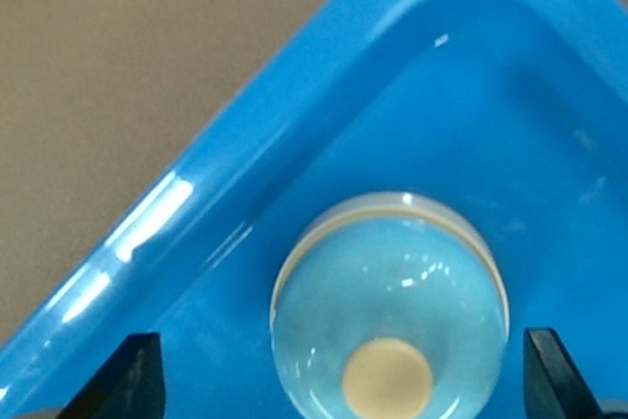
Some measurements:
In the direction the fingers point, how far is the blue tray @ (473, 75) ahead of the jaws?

0.4 in

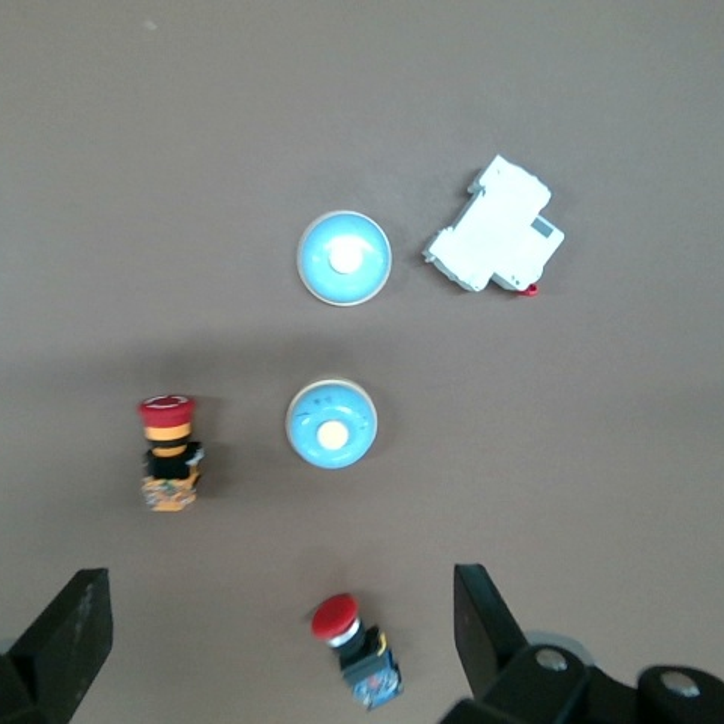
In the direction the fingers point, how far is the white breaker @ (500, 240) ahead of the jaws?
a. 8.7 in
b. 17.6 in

a

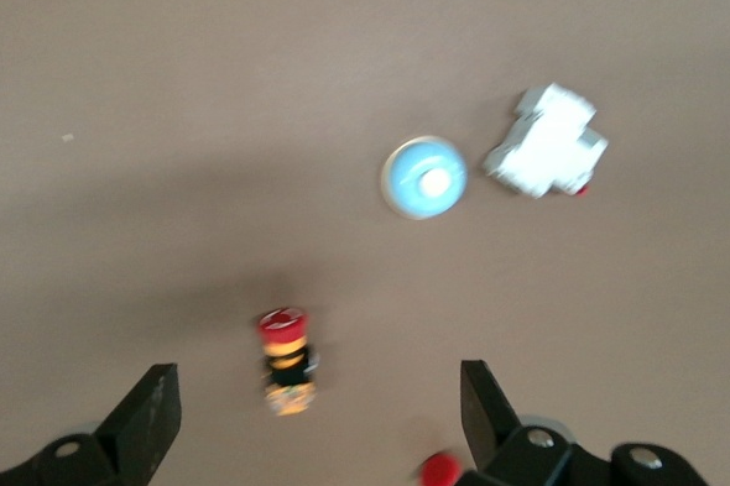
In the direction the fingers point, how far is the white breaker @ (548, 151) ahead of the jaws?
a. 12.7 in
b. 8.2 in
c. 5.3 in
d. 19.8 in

b

